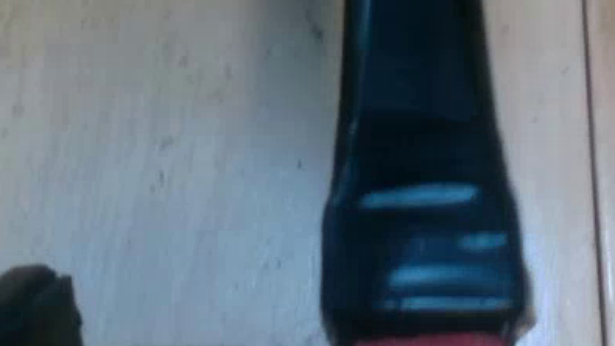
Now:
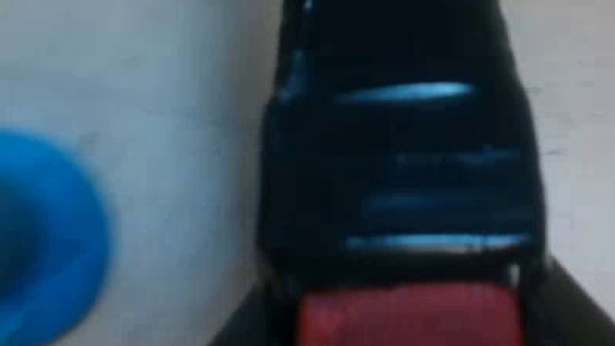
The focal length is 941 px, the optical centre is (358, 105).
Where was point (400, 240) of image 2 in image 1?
moved
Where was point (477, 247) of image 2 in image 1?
moved
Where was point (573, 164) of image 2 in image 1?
hidden
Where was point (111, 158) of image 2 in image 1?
out of view
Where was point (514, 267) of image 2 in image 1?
on the gripper
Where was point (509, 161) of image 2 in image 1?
on the gripper
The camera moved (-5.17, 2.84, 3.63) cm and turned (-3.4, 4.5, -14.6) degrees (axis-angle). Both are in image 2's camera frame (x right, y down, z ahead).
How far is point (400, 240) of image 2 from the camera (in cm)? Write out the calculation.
In image 1: it moved, so can't triangulate
Depth by eye: about 8.6 cm
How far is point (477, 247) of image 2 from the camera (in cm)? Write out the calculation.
In image 1: it moved, so can't triangulate
Depth by eye: about 8.6 cm
